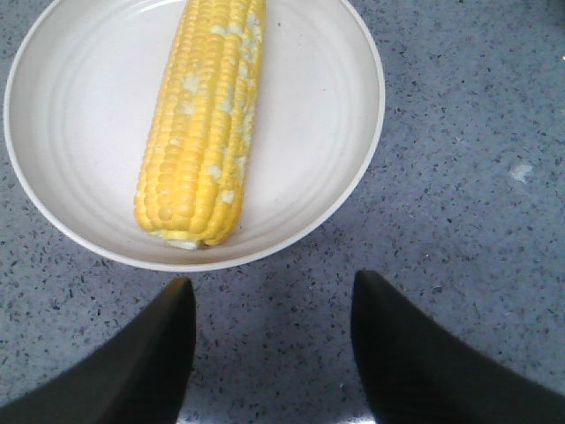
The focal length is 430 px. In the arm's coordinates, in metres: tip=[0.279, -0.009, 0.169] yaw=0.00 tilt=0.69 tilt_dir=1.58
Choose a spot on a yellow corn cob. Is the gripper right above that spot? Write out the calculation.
Yellow corn cob: at (189, 198)
Spot straight below the gripper: (268, 314)
Gap right in the image ≈ -0.033 m
Gap up in the image ≈ 0.044 m
Image right, in the arm's axes = (cos(yaw), sin(yaw)) = (cos(0.00), sin(0.00)) = (1.000, 0.000)
Image up, in the arm's axes = (-sin(yaw), cos(yaw)) = (0.000, 1.000)
Move = gap right × image right + gap up × image up = -0.033 × (1.000, 0.000) + 0.044 × (0.000, 1.000) = (-0.033, 0.044) m
Target = tip + move = (0.279, -0.009) + (-0.033, 0.044) = (0.246, 0.035) m
Length of the move = √((-0.033)² + 0.044²) = 0.055 m
Lined up (within 0.02 m)? 0.055 ≥ 0.02, so no
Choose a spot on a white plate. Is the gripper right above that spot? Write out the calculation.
White plate: at (85, 79)
Spot straight below the gripper: (268, 314)
Gap right in the image ≈ -0.104 m
Gap up in the image ≈ 0.127 m
Image right, in the arm's axes = (cos(yaw), sin(yaw)) = (cos(0.00), sin(0.00)) = (1.000, 0.000)
Image up, in the arm's axes = (-sin(yaw), cos(yaw)) = (0.000, 1.000)
Move = gap right × image right + gap up × image up = -0.104 × (1.000, 0.000) + 0.127 × (0.000, 1.000) = (-0.104, 0.127) m
Target = tip + move = (0.279, -0.009) + (-0.104, 0.127) = (0.175, 0.118) m
Length of the move = √((-0.104)² + 0.127²) = 0.164 m
Lined up (within 0.02 m)? 0.164 ≥ 0.02, so no
